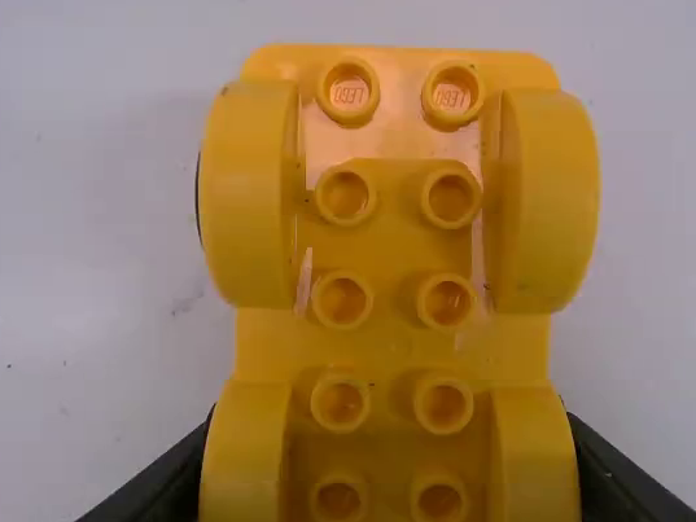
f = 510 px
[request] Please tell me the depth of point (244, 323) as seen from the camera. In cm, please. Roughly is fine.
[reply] 8 centimeters.
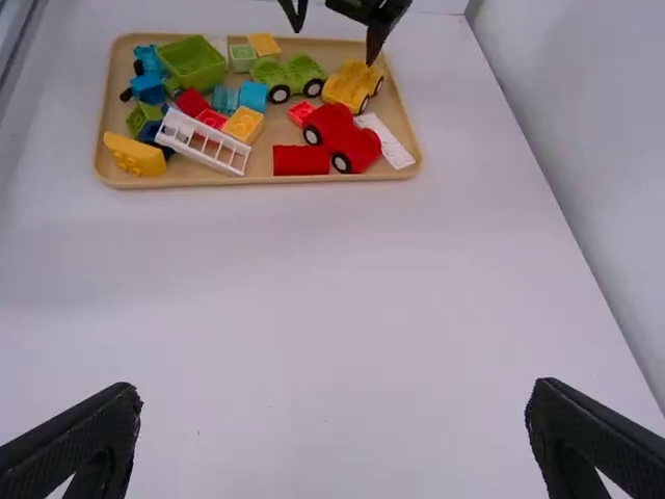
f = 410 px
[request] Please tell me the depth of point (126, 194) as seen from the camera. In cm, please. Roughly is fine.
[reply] 43 centimeters.
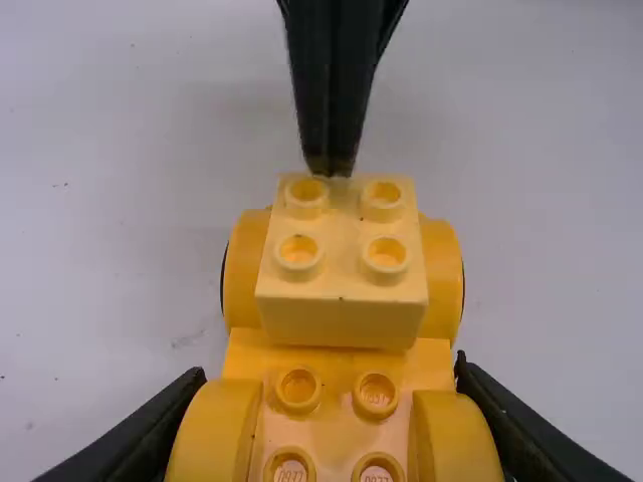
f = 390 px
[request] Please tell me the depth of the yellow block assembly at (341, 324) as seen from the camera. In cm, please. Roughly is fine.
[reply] 8 centimeters.
